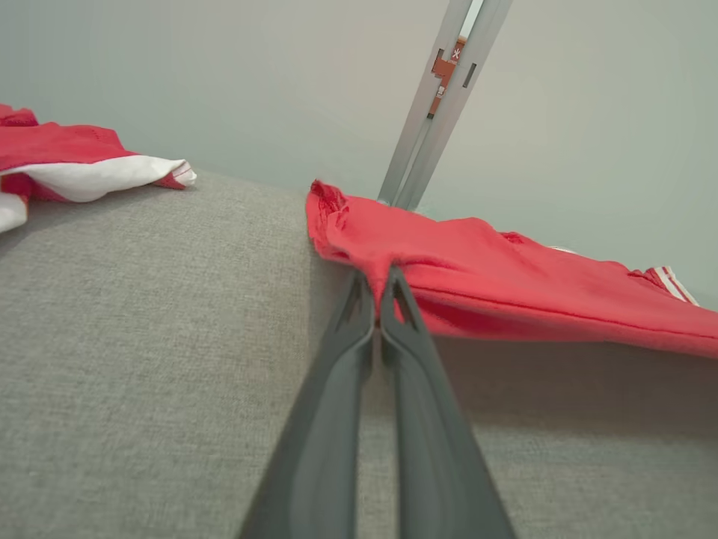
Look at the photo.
<question>Need depth of the metal rail @ (435, 97) from the camera.
Options: 0.903 m | 0.355 m | 1.440 m | 0.566 m</question>
<answer>0.566 m</answer>
<question>Need the farther of the surface at (228, 461) and the pale wall @ (110, 74) from the camera.
Options: the pale wall @ (110, 74) | the surface at (228, 461)</question>
<answer>the pale wall @ (110, 74)</answer>
<question>how far away is the surface at (508, 25) from the camera in this shot
Options: 0.790 m | 0.502 m</question>
<answer>0.502 m</answer>
<question>Depth of the surface at (46, 110) from the viewer?
Options: 0.530 m | 0.315 m</question>
<answer>0.530 m</answer>
